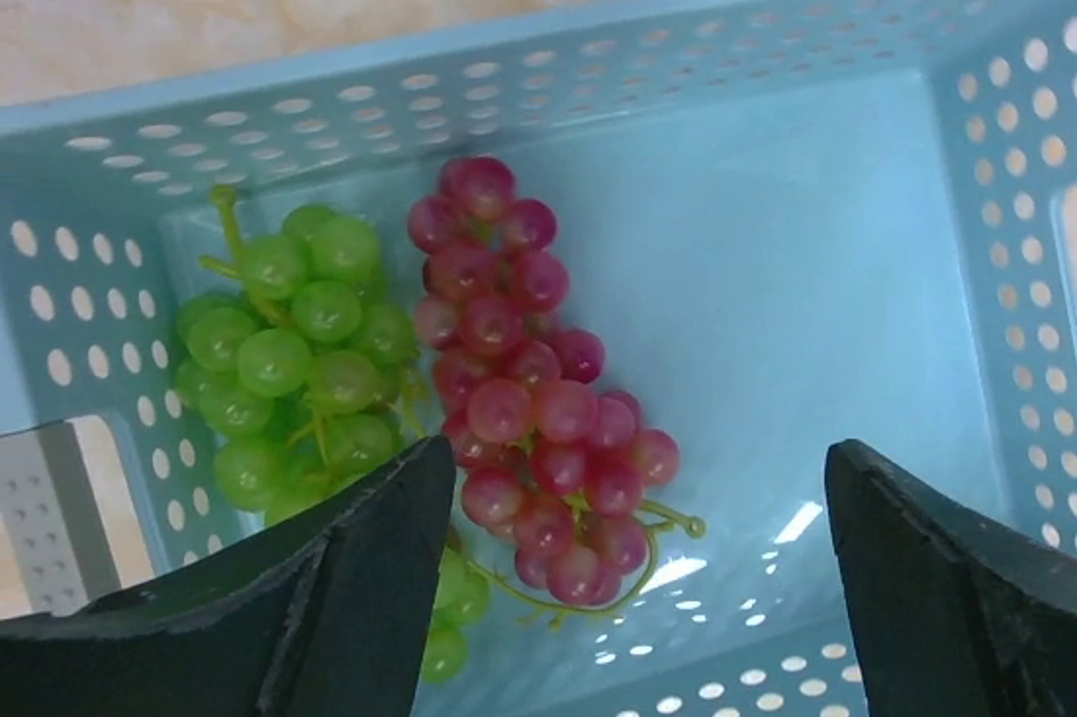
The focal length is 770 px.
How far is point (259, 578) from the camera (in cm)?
8.2
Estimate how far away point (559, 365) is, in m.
0.228
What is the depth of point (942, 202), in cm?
28.3
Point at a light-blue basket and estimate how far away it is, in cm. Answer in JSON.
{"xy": [1040, 243], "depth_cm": 24.7}
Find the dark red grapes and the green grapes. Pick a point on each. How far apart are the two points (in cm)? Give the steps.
Dark red grapes: at (519, 381), depth ~ 21.9 cm
Green grapes: at (294, 353), depth ~ 20.8 cm
Difference across the image ~ 6.0 cm
Depth difference = 21.9 - 20.8 = 1.1 cm
Distance = sqrt(difference across the image**2 + depth difference**2) = sqrt(6.0**2 + 1.1**2) = 6.1 cm
